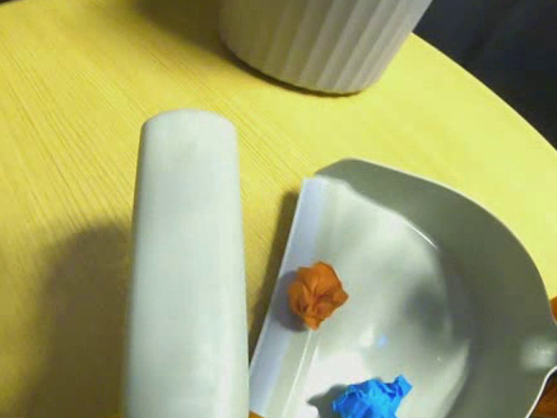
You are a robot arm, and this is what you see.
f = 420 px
Operator: Range to the white broom at <185, 274> (inches)? Just the number.
Robot: 4.5
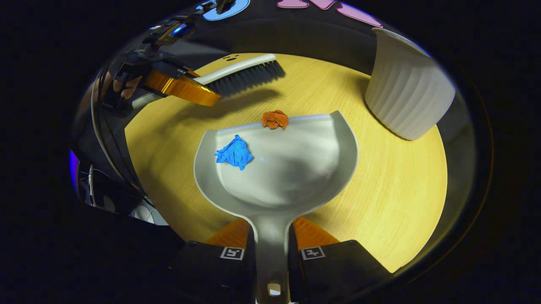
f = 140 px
Operator: Range to the blue paper wad at <234, 153> (inches)? Just the number.
Robot: 6.8
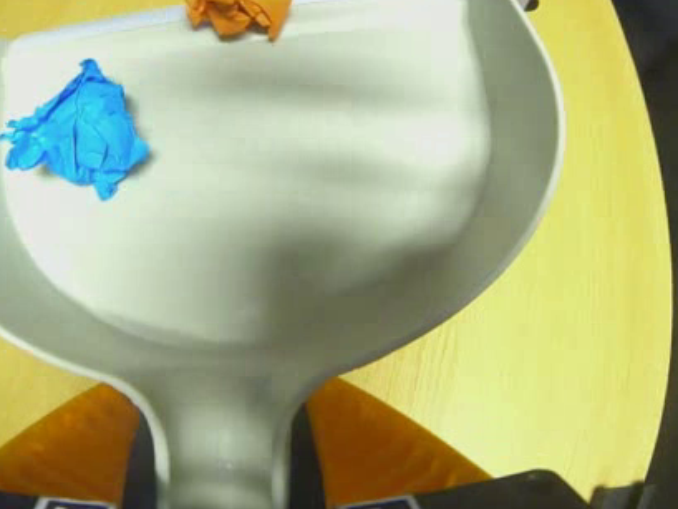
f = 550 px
Operator: Range to the blue crumpled paper ball at <75, 133> (inches)? Just the number.
Robot: 5.8
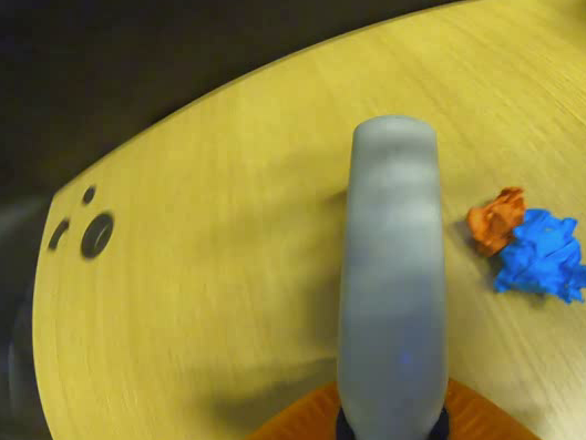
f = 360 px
Operator: Range to the table at <209, 302> (inches)? Just the number.
Robot: 8.4
